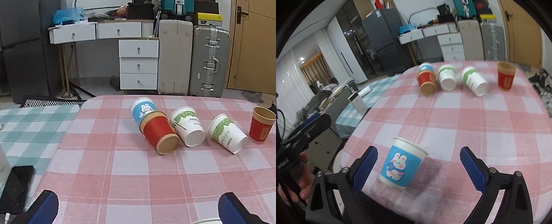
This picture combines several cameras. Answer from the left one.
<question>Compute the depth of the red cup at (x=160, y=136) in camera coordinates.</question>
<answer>~0.401m</answer>
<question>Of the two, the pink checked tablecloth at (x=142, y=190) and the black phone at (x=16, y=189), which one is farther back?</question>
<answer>the black phone</answer>
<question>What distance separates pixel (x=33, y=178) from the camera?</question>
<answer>~0.448m</answer>
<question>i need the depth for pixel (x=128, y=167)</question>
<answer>~0.379m</answer>
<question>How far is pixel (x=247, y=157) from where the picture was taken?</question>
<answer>~0.403m</answer>
